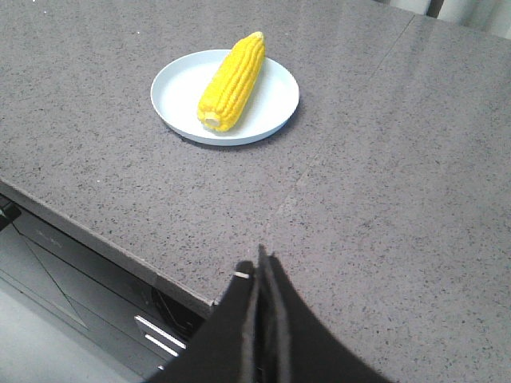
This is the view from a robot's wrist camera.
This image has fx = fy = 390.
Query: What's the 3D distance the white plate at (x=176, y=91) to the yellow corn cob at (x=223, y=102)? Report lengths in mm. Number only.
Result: 102
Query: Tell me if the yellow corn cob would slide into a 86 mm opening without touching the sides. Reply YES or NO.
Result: YES.
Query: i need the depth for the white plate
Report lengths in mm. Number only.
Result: 510
